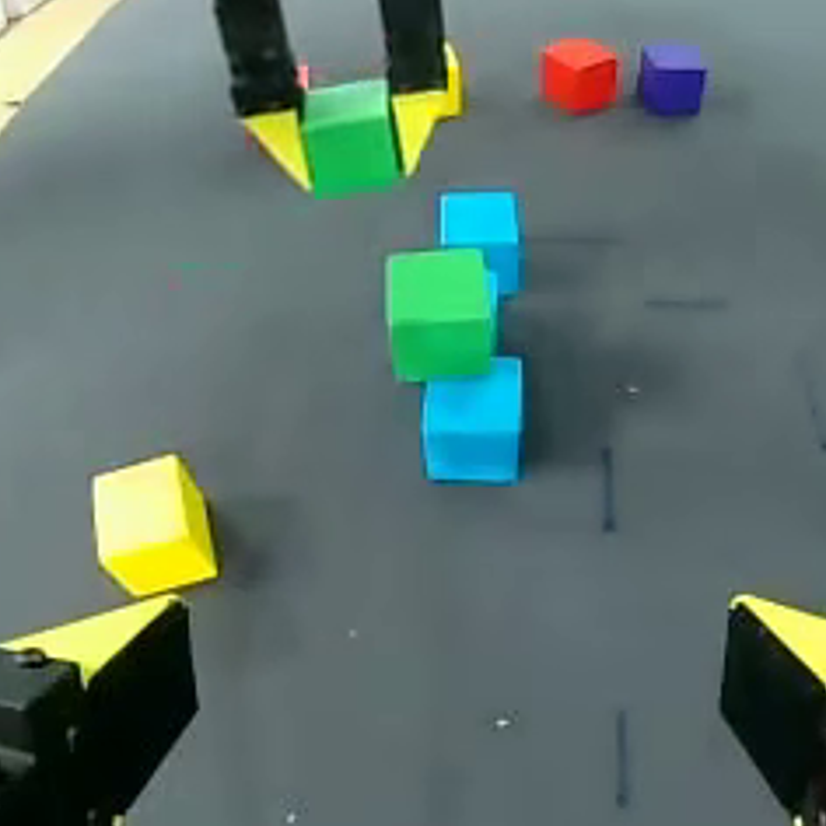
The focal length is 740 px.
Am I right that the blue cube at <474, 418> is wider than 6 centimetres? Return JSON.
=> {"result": false}
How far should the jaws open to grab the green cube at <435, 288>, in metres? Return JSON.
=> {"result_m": 0.030}
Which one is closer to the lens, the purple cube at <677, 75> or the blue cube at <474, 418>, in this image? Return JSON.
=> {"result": "blue cube"}
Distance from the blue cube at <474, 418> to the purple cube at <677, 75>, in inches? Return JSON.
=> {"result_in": 9.8}
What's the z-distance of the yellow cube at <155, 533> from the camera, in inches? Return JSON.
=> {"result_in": 7.8}
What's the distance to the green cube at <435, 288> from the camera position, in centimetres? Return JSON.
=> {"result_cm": 22.0}
